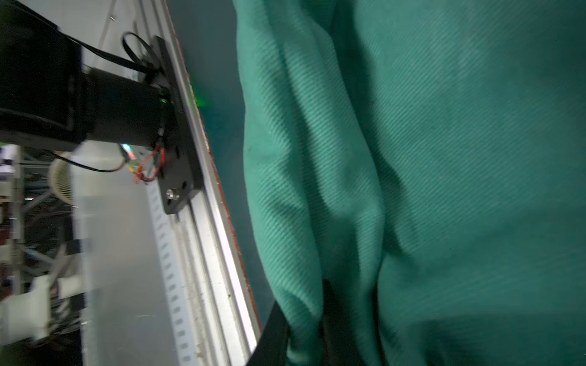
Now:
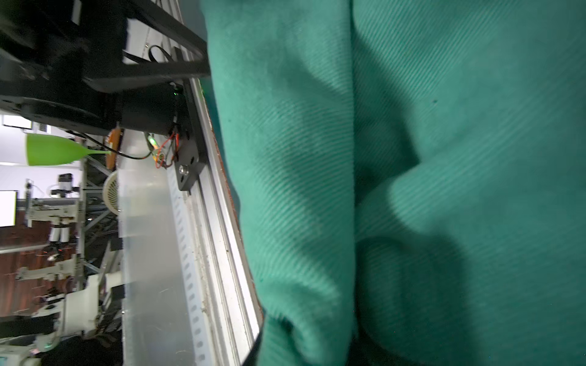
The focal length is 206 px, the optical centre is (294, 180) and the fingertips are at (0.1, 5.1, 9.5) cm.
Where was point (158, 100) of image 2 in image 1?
[139, 107]
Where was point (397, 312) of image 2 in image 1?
out of view
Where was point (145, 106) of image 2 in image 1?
[122, 114]
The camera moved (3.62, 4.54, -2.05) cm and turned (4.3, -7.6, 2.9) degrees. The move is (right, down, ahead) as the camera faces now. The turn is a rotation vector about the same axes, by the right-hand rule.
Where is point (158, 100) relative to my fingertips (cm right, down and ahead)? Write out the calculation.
Match in image 1: (139, 107)
Lens distortion: small
With the camera's turn undone = (139, 107) rotated by (-4.3, 7.6, -2.9) degrees = (178, 136)
Shift in y = 136 - 100 = 36 px
Pixels from centre = 136 - 180 = -44 px
Depth = (focal length * move down - pixels from centre * move ahead) / shift = (206 * 4.54 - (-44) * (-2.05)) / 36 = (935.24 - 90.2) / 36 = 845.04 / 36 = 23.5 cm
Right of the camera ~ -15.7 cm
Down from the camera ~ -8.5 cm
Offset = (right, down, depth) - fingertips = (-15.7, -8.5, 23.5) - (0.1, 5.1, 9.5) = (-15.8, -13.6, 14.0) cm
Between the fingers? no
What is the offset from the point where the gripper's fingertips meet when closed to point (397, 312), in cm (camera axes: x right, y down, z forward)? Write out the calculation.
Match in image 1: out of view, so can't triangulate
Estimated depth ~ 8.3 cm
Right of the camera ~ 4.2 cm
Down from the camera ~ 5.0 cm
Offset = (right, down, depth) - fingertips = (4.2, 5.0, 8.3) - (0.1, 5.1, 9.5) = (4.1, -0.1, -1.2) cm
Between the fingers? maybe
